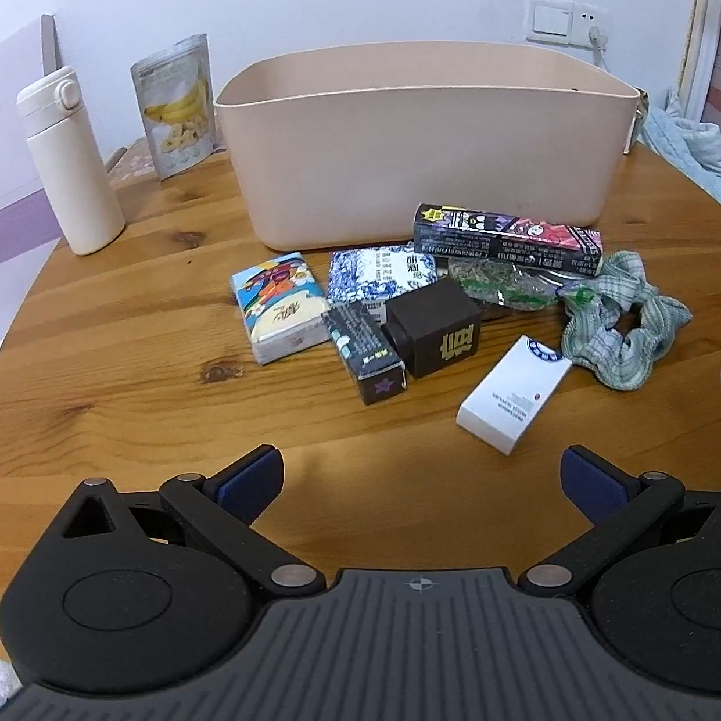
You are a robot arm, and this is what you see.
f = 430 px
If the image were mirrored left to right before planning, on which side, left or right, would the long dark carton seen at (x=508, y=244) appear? left
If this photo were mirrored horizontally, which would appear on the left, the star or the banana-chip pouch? the star
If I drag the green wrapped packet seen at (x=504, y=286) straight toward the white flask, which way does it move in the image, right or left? left
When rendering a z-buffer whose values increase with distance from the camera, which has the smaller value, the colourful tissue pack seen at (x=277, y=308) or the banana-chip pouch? the colourful tissue pack
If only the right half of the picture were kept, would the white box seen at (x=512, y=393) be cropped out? no
